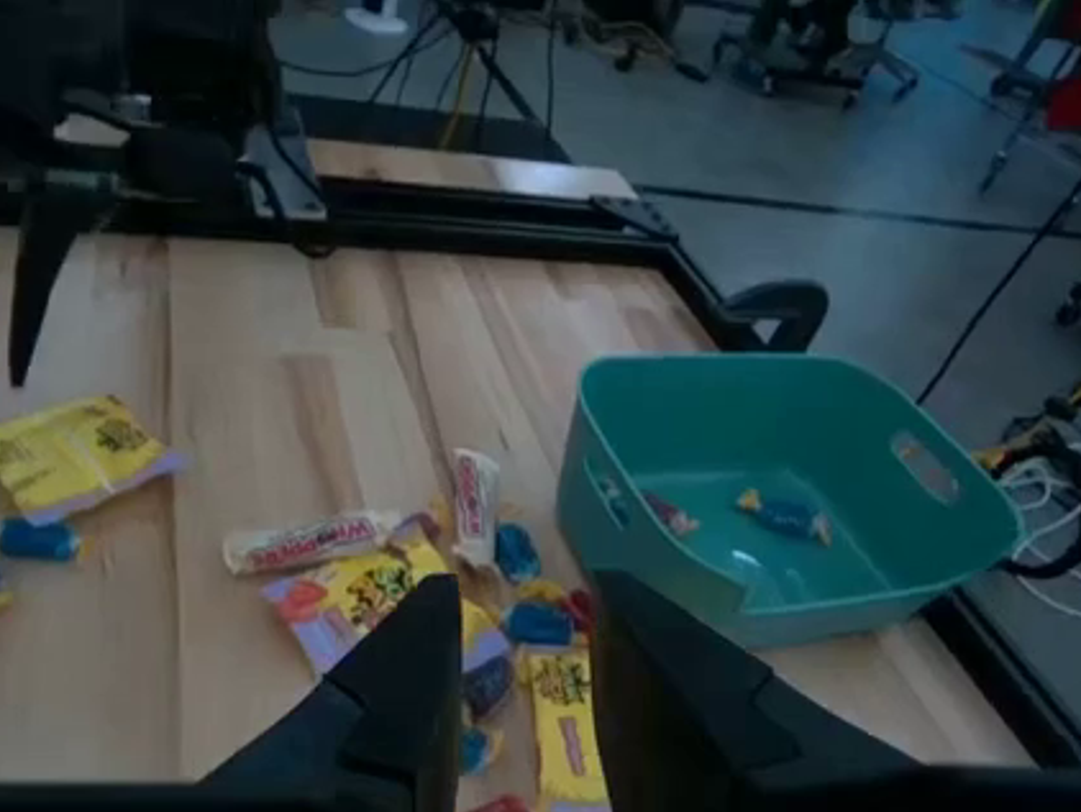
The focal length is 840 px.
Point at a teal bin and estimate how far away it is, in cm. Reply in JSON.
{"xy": [700, 429], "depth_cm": 47.5}
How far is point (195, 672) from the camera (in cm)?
33.6
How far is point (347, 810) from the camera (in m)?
0.041
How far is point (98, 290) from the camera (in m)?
0.509
